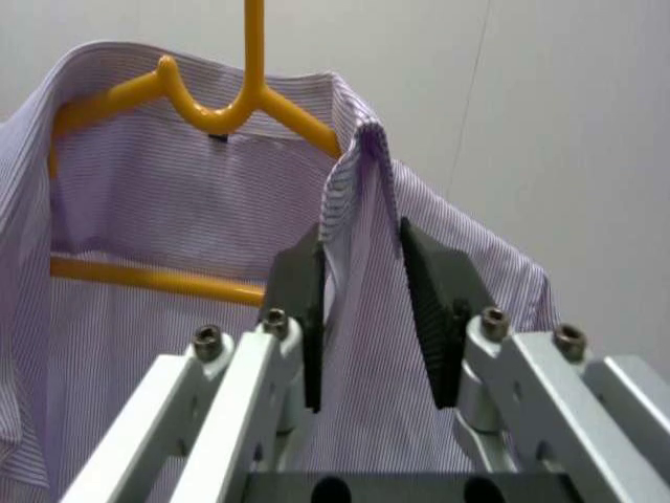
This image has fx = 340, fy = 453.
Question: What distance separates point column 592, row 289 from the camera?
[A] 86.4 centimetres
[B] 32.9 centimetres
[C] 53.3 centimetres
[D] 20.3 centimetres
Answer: C

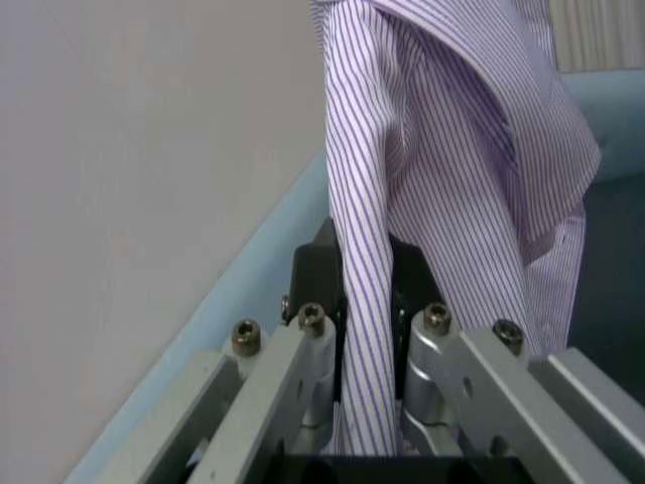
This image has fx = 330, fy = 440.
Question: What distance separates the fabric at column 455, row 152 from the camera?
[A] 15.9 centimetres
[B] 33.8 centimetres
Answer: A

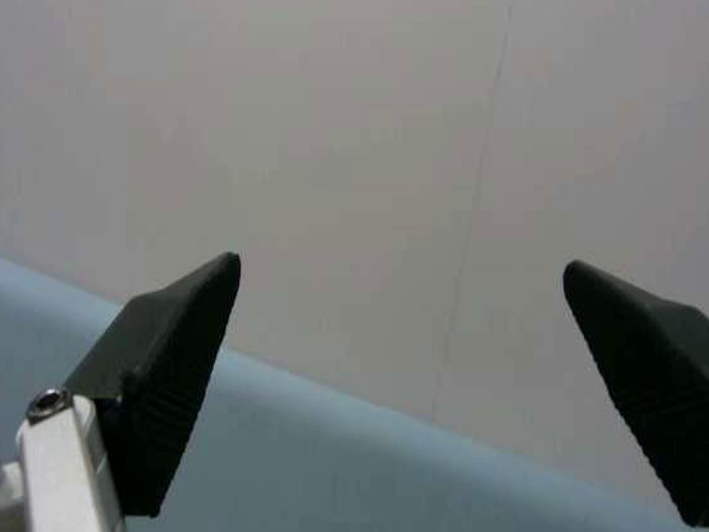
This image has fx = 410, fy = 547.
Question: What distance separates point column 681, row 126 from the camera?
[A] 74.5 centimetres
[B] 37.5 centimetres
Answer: A

